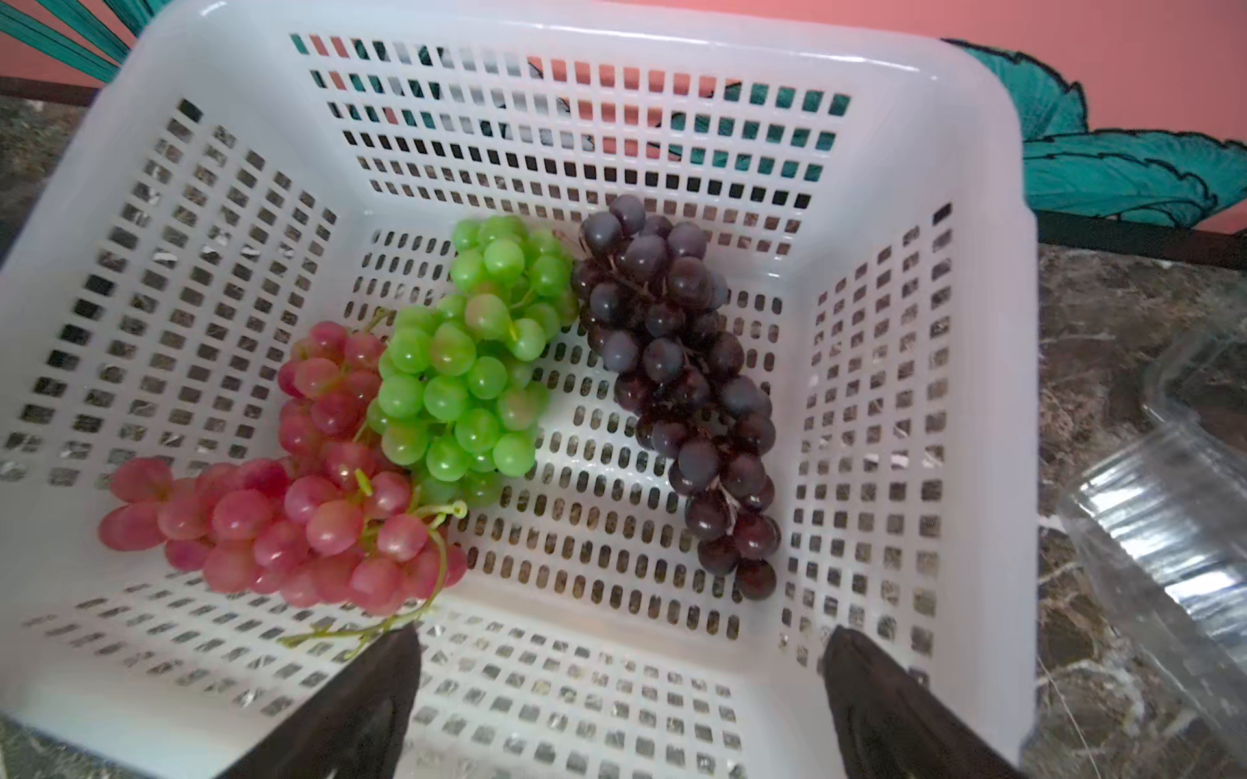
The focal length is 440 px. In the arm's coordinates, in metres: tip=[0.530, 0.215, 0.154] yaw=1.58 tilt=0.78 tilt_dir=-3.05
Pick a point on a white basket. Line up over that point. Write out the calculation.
White basket: at (606, 35)
Going straight down, the gripper lands at: (639, 595)
Error right in the picture: about -0.008 m
Error up in the picture: about 0.195 m
Picture right, in the arm's axes = (cos(yaw), sin(yaw)) = (cos(1.58), sin(1.58)) = (-0.009, 1.000)
Picture up, in the arm's axes = (-sin(yaw), cos(yaw)) = (-1.000, -0.009)
Move = error right * picture right + error up * picture up = -0.008 * (-0.009, 1.000) + 0.195 * (-1.000, -0.009) = (-0.195, -0.010) m
Goal = tip + move = (0.530, 0.215) + (-0.195, -0.010) = (0.335, 0.205) m
Length of the move = sqrt((-0.195)^2 + (-0.010)^2) = 0.195 m
Lined up before the move (within 0.02 m)? 0.195 >= 0.02, so no
